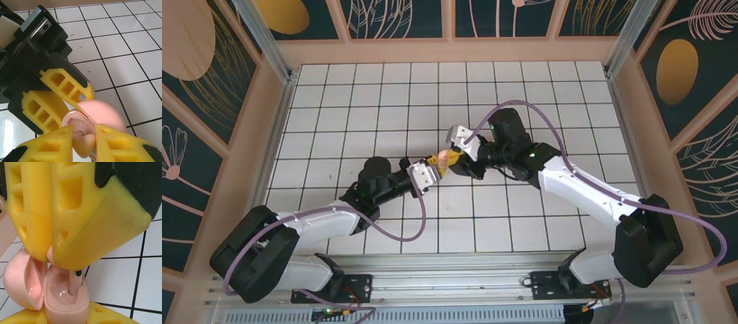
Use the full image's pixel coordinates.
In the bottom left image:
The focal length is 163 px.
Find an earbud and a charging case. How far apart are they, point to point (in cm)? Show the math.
Earbud: pixel (74, 285), depth: about 7.4 cm
Charging case: pixel (65, 311), depth: about 6.5 cm
Difference in the image plane: about 0.9 cm
Depth difference = 7.4 - 6.5 = 0.9 cm
Total distance = sqrt(difference in the image plane^2 + depth difference^2) = sqrt(0.9^2 + 0.9^2) = 1.3 cm
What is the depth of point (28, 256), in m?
0.08
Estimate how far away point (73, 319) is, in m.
0.07
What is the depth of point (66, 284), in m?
0.08
